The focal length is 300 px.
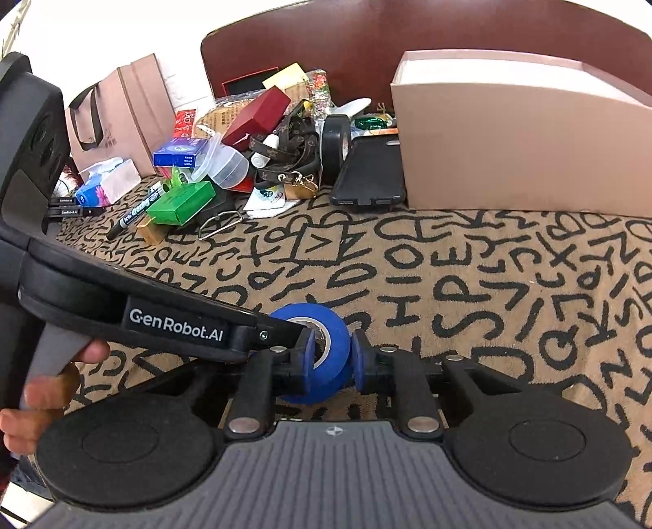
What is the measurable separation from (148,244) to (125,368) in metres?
0.190

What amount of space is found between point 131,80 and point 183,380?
637 mm

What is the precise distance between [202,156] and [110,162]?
311 millimetres

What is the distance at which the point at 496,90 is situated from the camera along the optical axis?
0.170 metres

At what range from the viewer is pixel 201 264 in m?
0.262

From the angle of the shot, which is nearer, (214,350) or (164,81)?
(214,350)

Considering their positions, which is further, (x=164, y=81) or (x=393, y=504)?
(x=164, y=81)

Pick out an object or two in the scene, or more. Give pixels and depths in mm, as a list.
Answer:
- glossy blue tape roll (326, 354): 133 mm

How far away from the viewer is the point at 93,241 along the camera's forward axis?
14.98 inches

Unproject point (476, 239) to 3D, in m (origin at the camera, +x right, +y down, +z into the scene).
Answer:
(0.113, -0.019, 0.223)

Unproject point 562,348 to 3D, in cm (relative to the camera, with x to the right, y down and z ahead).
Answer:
(13.4, 5.0, 13.7)

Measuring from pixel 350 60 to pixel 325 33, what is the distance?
0.207 feet

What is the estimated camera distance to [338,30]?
379 mm

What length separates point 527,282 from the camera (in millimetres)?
180

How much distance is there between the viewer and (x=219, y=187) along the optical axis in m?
0.335

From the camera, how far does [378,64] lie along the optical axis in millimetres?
403

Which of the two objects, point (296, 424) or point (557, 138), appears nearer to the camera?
point (296, 424)

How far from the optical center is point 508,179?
0.221 m
